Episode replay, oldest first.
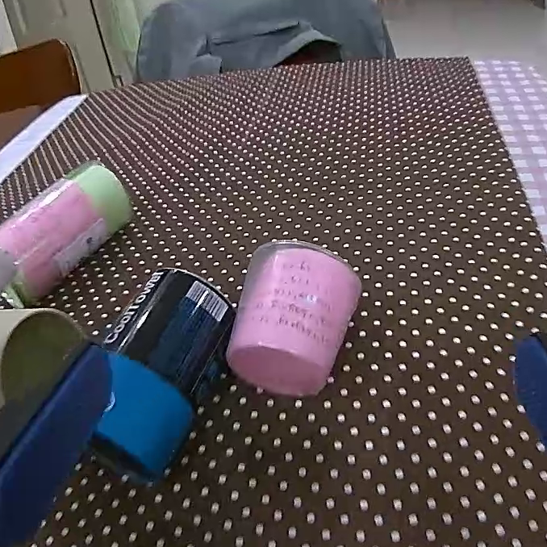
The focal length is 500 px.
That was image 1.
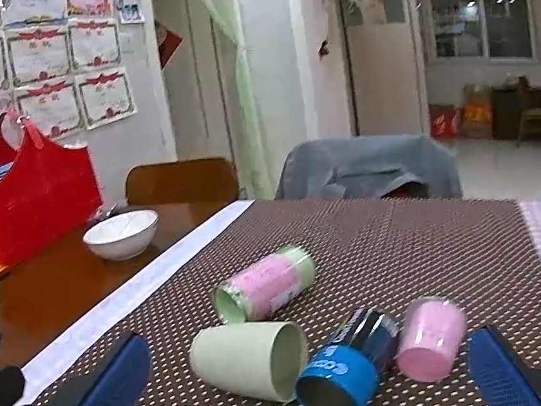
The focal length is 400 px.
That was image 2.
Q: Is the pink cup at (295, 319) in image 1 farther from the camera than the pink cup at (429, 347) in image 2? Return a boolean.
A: false
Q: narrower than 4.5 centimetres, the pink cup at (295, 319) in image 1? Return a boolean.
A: false
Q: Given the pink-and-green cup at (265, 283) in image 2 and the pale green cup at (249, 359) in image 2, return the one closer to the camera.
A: pale green cup
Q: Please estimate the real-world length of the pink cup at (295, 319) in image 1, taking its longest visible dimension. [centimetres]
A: 8.6
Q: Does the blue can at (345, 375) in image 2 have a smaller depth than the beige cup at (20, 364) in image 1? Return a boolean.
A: false
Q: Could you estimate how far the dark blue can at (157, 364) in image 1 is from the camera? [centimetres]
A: 22.6
